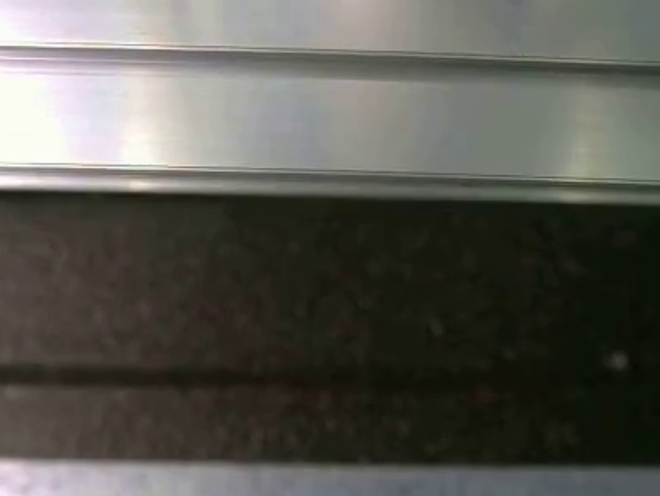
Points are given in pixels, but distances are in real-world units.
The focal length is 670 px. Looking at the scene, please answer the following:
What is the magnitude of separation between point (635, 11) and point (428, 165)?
0.286 feet

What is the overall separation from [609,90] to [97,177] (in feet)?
0.549

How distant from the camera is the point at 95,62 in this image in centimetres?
22.1

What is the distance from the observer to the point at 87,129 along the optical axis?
0.217 m

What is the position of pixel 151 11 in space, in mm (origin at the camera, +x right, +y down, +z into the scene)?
(-58, -77, 224)

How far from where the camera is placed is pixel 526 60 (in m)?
0.221

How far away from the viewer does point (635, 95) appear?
0.726ft

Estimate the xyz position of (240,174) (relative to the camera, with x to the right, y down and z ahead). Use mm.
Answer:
(-29, -23, 216)

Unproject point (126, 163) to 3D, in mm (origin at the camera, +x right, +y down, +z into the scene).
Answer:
(-65, -26, 216)

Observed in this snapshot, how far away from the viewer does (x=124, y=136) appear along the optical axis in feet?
0.712

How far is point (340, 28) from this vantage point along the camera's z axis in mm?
225

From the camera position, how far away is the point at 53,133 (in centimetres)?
21.7

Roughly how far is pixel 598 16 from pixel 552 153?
5.0 centimetres

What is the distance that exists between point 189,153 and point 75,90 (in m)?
0.042

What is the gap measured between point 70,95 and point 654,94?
189 mm

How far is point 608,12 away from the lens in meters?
0.226

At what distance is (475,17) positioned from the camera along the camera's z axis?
0.740ft

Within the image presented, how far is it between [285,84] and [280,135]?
0.056ft
